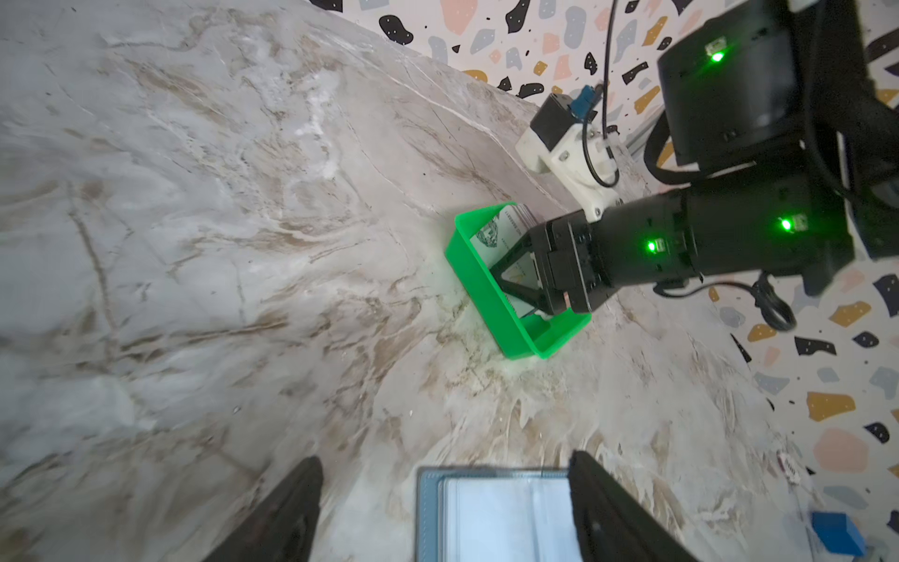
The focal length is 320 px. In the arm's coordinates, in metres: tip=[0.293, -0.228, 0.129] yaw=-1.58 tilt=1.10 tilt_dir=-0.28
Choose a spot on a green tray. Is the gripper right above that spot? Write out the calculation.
Green tray: at (526, 336)
Going straight down, the gripper lands at: (348, 488)
Offset right in the image ≈ 0.111 m
Offset up in the image ≈ 0.095 m
Image right, in the arm's axes = (cos(yaw), sin(yaw)) = (cos(-1.58), sin(-1.58)) = (-0.009, -1.000)
Image up, in the arm's axes = (-sin(yaw), cos(yaw)) = (1.000, -0.009)
Move = offset right × image right + offset up × image up = 0.111 × (-0.009, -1.000) + 0.095 × (1.000, -0.009) = (0.094, -0.112) m
New position = tip + move = (0.293, -0.228) + (0.094, -0.112) = (0.387, -0.340) m
Length of the move = √(0.094² + (-0.112)²) = 0.146 m
Lined up (within 0.02 m)? 0.146 ≥ 0.02, so no
